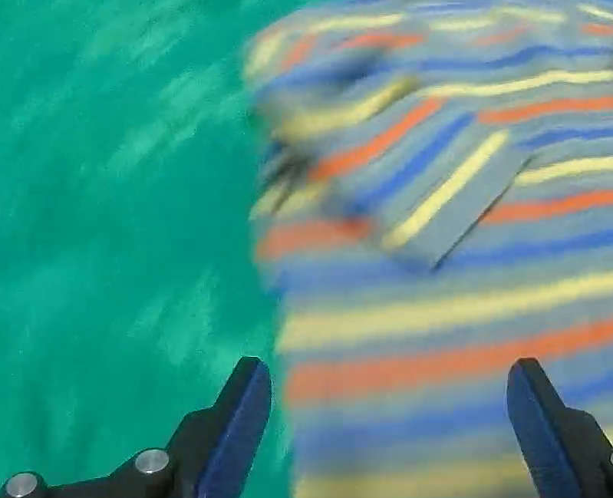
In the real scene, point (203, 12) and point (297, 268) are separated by 10.7 inches, point to point.
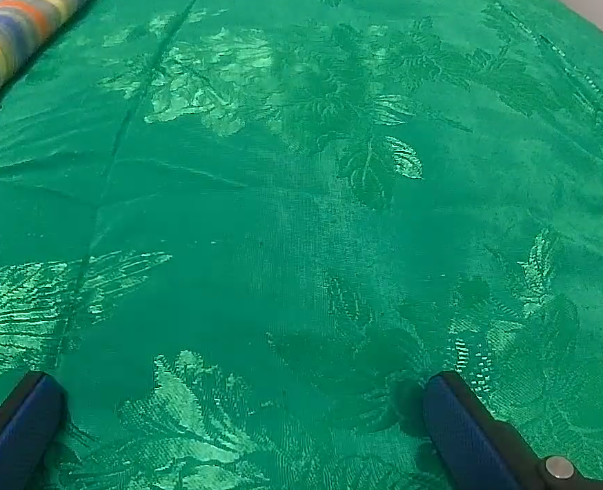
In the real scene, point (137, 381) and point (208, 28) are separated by 8.0 inches, point to point.
